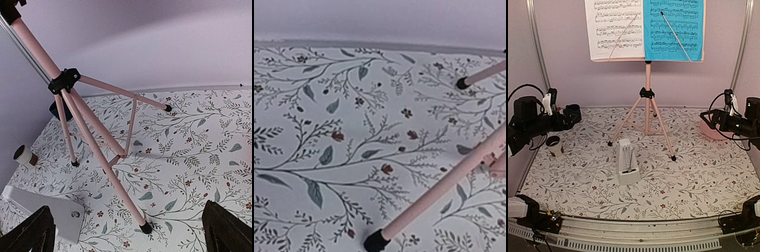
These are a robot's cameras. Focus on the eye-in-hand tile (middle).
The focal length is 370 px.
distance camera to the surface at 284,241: 36.1 centimetres
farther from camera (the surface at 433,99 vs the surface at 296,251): the surface at 433,99
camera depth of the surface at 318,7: 54.7 centimetres
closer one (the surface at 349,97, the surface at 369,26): the surface at 349,97
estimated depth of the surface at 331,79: 53.2 centimetres
